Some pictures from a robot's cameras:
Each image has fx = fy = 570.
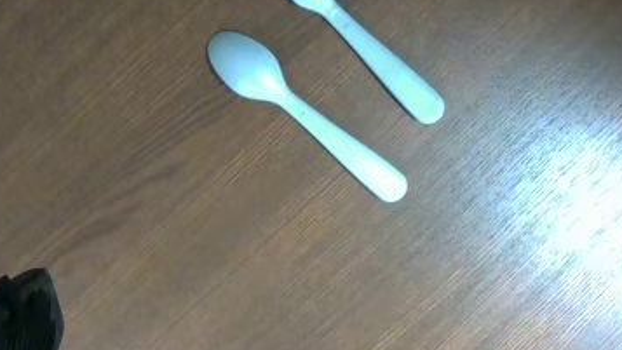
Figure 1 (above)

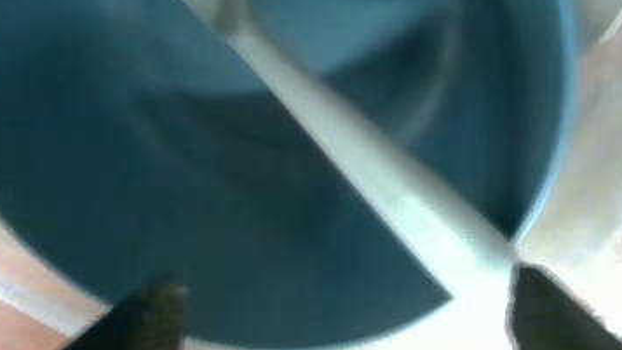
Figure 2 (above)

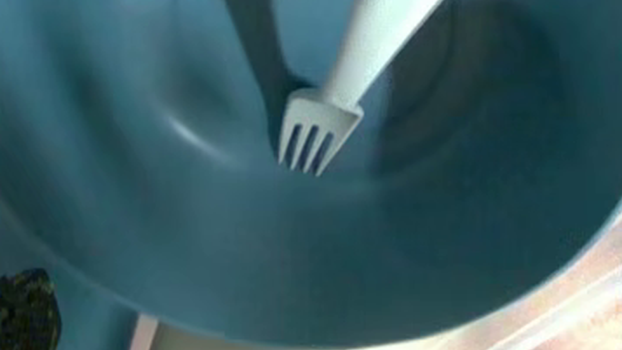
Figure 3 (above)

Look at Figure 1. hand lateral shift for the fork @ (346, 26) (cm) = right 0.7
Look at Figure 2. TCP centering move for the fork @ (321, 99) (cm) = left 0.3; up 0.4
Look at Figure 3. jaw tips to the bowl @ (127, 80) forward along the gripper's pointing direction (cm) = 10.3
